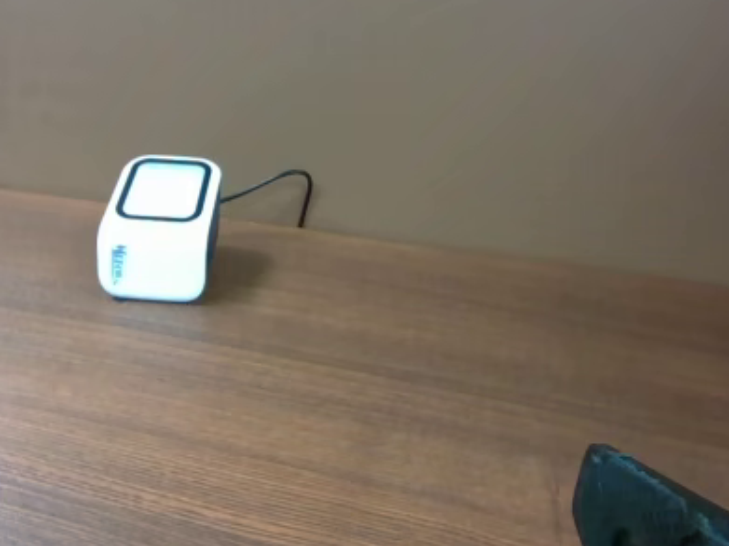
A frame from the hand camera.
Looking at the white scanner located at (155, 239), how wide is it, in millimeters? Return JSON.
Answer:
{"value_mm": 92}
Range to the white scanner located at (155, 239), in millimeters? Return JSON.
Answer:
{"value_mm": 482}
